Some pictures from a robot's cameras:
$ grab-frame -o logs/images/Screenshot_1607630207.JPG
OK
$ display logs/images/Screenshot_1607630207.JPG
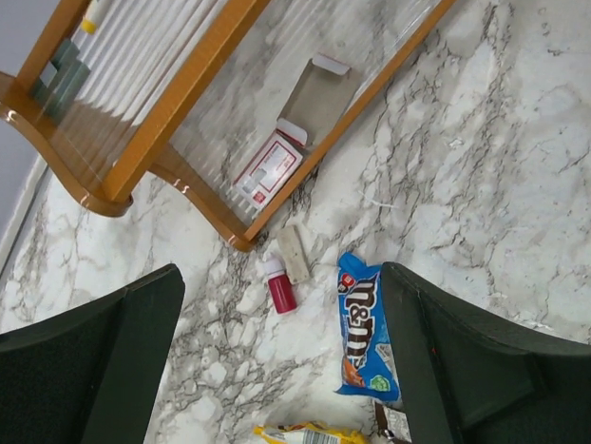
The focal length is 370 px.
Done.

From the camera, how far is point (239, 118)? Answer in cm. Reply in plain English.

It's about 39.3 cm away.

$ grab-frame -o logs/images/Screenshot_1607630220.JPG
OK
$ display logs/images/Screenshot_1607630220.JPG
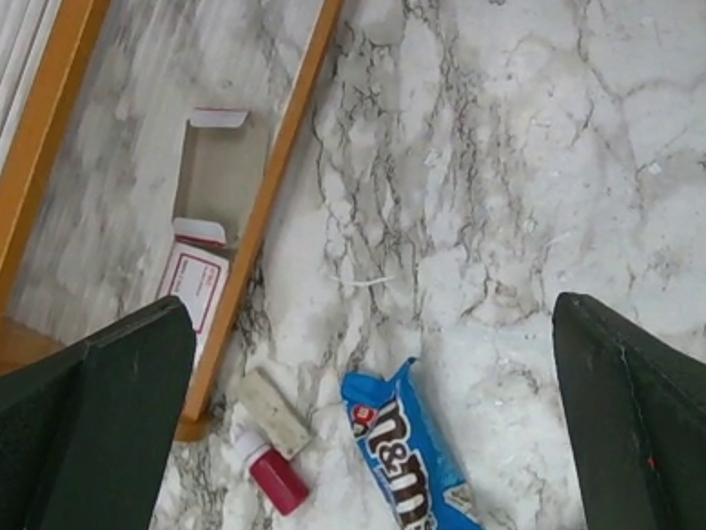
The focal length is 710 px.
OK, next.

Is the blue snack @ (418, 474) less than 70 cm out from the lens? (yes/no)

yes

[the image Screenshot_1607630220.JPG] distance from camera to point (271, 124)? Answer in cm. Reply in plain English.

About 44.2 cm.

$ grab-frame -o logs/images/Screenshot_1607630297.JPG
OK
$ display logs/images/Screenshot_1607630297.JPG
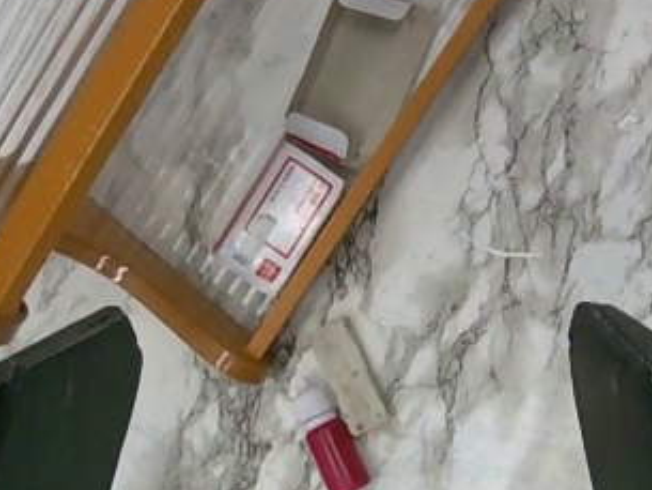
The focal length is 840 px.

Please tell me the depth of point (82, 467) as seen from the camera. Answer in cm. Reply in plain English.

Its depth is about 12.6 cm.

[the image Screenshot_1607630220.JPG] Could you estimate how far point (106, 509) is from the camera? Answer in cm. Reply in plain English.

About 11.1 cm from the camera.

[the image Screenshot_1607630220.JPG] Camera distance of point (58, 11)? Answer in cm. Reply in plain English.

Depth: 30.4 cm.

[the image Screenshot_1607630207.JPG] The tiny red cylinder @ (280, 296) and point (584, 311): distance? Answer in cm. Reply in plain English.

I'd say 24.4 cm.

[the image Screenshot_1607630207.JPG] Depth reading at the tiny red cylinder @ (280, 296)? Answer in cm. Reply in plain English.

Somewhere near 34.9 cm.

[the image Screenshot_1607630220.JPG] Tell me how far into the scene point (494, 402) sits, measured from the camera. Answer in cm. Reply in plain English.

Estimated at 39.2 cm.

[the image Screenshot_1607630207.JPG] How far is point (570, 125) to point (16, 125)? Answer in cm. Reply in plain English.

It's about 40.4 cm.

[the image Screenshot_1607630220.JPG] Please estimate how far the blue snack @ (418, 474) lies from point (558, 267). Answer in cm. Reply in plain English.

roughly 13.2 cm

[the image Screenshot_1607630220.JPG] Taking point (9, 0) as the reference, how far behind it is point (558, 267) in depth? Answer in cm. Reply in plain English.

About 5.8 cm further away.

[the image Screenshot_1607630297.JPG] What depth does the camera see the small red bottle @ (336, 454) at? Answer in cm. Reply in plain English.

Somewhere near 39.2 cm.

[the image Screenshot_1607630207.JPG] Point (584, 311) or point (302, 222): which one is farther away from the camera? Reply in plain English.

Looks like point (302, 222).

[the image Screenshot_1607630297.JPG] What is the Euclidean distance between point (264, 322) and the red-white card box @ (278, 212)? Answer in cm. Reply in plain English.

Roughly 5.3 cm.

